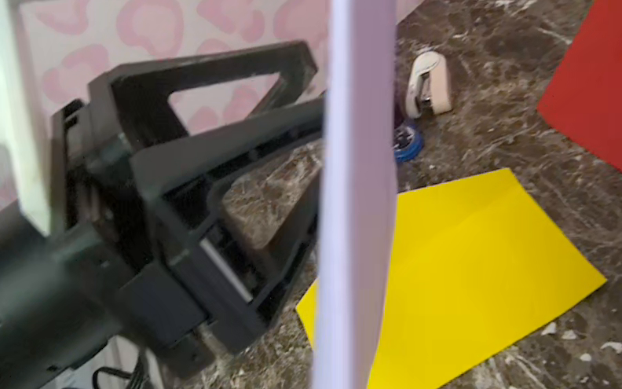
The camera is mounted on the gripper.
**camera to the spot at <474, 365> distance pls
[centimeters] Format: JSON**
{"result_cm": 38.5}

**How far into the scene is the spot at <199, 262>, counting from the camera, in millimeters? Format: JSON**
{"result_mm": 150}

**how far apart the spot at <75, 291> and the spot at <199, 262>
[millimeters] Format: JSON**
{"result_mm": 45}

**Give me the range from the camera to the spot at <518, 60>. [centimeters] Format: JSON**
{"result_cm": 53.1}

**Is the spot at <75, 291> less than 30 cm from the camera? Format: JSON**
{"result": true}

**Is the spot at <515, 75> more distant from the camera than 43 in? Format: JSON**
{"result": false}

